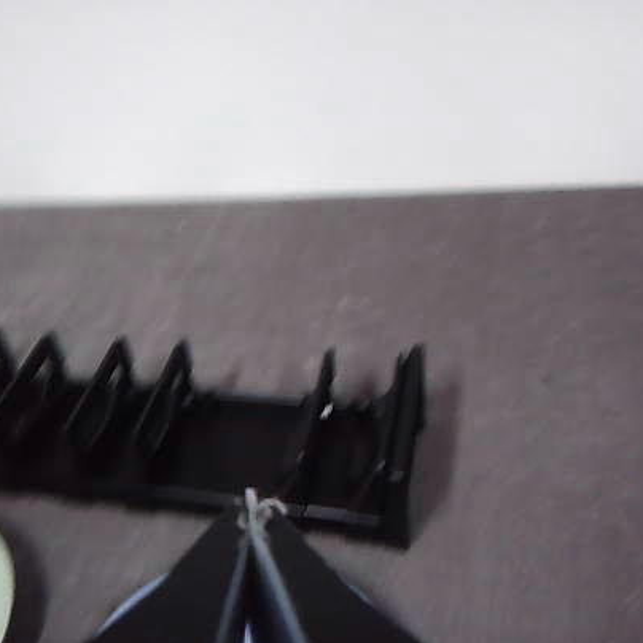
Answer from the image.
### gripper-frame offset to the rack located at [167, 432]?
left: 6.8 cm, down: 16.6 cm and forward: 38.6 cm

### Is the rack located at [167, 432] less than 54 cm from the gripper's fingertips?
yes

